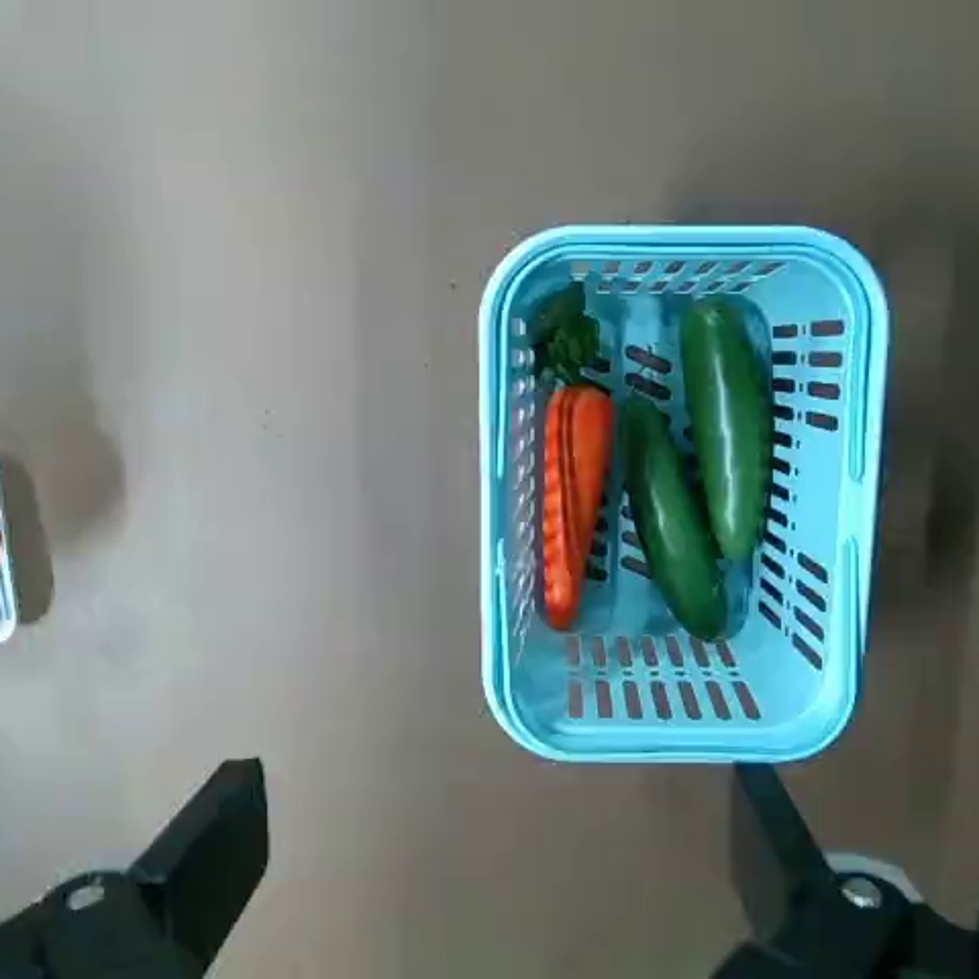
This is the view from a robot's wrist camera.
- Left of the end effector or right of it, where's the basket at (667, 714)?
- Right
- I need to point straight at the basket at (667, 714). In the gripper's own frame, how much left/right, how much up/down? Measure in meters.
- Right: 0.076 m / down: 0.105 m
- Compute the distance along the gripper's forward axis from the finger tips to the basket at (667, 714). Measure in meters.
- 0.284 m
